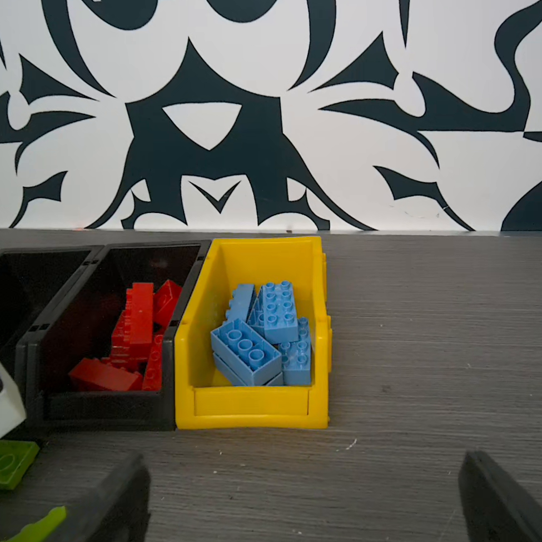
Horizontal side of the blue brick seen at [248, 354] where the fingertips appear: right
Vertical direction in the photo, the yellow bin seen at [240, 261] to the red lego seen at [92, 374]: down.
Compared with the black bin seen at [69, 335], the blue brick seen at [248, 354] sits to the right in the photo.
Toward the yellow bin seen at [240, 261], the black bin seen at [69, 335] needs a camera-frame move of 138 mm right, 60 mm up and 76 mm forward.
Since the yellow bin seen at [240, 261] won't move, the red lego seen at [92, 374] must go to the right in the image to meet it.
